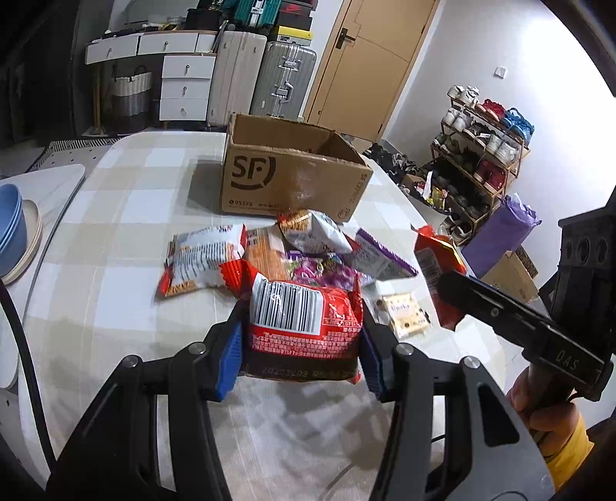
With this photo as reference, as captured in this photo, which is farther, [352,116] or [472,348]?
[352,116]

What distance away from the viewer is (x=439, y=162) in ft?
6.213

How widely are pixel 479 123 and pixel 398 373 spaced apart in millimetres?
2221

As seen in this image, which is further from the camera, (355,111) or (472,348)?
(355,111)

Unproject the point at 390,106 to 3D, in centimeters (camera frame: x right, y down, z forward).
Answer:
(120.5, -187.4, 270.5)

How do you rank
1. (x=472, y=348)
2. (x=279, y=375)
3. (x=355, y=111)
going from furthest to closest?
(x=355, y=111)
(x=472, y=348)
(x=279, y=375)

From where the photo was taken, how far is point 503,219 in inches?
46.84

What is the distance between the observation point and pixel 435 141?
5.826ft

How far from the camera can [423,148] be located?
2359mm

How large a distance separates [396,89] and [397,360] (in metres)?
3.434

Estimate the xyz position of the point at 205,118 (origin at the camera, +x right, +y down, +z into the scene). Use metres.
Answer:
(-0.790, -1.012, 1.612)

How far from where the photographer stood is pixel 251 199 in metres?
0.332

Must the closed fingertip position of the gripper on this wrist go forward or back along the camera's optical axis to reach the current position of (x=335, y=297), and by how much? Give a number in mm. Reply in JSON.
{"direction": "back", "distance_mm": 27}

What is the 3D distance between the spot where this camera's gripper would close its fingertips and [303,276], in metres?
0.134

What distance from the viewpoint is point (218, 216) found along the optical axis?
1.110 ft

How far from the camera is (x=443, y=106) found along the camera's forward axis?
199.7 centimetres

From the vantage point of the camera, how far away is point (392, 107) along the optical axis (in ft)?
8.891

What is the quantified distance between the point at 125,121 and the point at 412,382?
2.153 m

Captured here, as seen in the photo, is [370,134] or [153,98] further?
[370,134]

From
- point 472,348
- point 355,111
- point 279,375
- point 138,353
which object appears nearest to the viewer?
point 279,375

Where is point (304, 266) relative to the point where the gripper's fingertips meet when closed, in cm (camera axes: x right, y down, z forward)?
(0.2, -0.8, 14.8)

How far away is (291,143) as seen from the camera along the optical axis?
45.9 centimetres

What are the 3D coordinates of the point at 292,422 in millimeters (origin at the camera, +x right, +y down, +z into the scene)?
(-10, 168, 176)

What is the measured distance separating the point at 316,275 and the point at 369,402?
0.525 feet

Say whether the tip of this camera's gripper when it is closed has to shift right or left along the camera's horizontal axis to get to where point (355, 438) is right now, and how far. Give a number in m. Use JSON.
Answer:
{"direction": "right", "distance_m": 0.053}

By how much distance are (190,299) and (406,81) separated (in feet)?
11.419

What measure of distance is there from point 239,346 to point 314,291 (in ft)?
0.132
